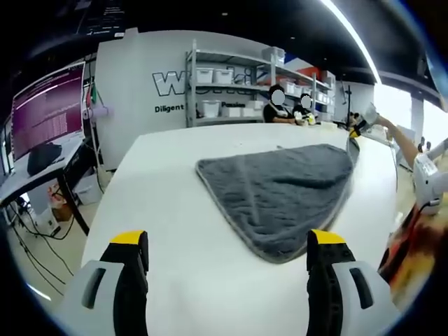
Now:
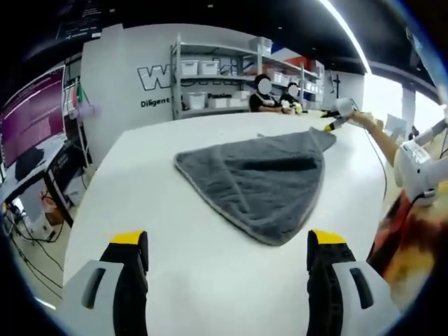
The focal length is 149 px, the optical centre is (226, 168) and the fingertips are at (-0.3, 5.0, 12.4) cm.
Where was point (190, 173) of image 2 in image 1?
[210, 180]
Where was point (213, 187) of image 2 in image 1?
[229, 197]
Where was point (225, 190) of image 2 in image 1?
[239, 201]
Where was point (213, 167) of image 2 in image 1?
[233, 177]
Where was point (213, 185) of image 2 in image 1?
[229, 194]
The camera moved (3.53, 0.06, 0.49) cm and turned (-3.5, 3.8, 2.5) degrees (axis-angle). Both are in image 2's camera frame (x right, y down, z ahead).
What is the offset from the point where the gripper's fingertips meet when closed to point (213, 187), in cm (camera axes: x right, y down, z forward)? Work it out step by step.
Match in image 1: (229, 197)
Lens distortion: small
Without the rotation = (229, 197) rotated by (3.5, -3.8, -2.5) degrees = (220, 188)
Parallax in x = 220 - 213 = 7 px, too small to triangulate
Estimated depth ≈ 25.4 cm
Right of the camera ≈ -2.2 cm
Down from the camera ≈ 3.4 cm
Offset = (right, down, depth) - fingertips = (-2.2, 3.4, 25.4) - (-0.3, 5.0, 12.4) = (-1.9, -1.6, 13.0) cm
Between the fingers? no
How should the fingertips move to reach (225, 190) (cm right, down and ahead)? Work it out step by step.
Match in image 1: (239, 201)
Lens distortion: small
Without the rotation = (239, 201) rotated by (3.5, -3.8, -2.5) degrees = (230, 191)
Parallax in x = 230 - 225 = 5 px, too small to triangulate
Estimated depth ≈ 24.9 cm
Right of the camera = (x - centre x) · depth / focal length = (225 - 226) · 24.9 / 149 = -0.2 cm
Down from the camera = (y - centre y) · depth / focal length = (190 - 168) · 24.9 / 149 = 3.7 cm
Offset = (right, down, depth) - fingertips = (-0.2, 3.7, 24.9) - (-0.3, 5.0, 12.4) = (0.1, -1.3, 12.5) cm
Between the fingers? no
